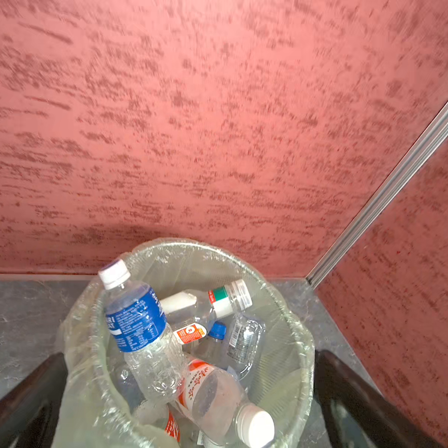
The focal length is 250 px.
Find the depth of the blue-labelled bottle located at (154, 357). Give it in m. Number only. 0.282
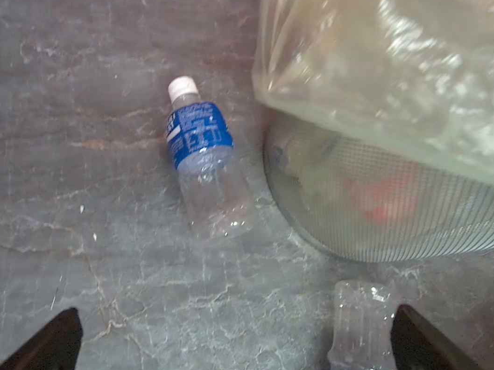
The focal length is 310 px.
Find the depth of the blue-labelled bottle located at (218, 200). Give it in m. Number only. 0.337
